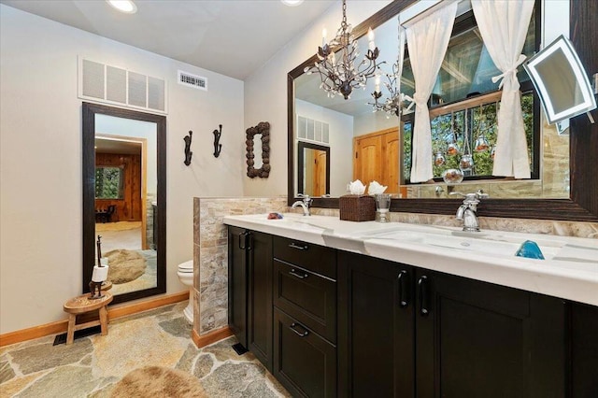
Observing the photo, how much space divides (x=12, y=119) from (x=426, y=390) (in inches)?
124

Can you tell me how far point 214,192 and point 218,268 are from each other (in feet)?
4.05

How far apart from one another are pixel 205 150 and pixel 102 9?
1406 mm

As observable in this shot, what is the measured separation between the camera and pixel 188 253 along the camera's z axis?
282 centimetres

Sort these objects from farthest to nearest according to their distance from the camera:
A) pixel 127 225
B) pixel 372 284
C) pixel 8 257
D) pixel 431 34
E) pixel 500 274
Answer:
pixel 127 225, pixel 8 257, pixel 431 34, pixel 372 284, pixel 500 274

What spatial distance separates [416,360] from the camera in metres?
0.83

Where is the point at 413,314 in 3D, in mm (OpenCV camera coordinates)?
(378, 382, 836)

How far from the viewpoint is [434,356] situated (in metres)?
0.79

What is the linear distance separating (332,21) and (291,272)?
76.2 inches

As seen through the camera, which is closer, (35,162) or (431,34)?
(431,34)

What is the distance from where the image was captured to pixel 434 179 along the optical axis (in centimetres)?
143

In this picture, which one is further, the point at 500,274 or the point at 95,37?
the point at 95,37

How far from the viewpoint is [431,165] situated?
4.71 feet

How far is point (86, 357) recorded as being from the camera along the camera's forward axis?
1794mm

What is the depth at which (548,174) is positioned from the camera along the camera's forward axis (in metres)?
1.06

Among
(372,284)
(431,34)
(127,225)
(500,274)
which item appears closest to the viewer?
(500,274)

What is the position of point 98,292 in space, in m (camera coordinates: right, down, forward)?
(-1.74, 0.81, 2.19)

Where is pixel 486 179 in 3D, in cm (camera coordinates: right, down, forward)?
(91, -9, 123)

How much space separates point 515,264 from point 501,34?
1.15 m

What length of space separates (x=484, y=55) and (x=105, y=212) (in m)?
3.10

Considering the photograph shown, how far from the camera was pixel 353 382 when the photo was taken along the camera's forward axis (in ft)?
3.39

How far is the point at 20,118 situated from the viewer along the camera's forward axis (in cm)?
201

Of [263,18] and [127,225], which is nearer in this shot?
[263,18]
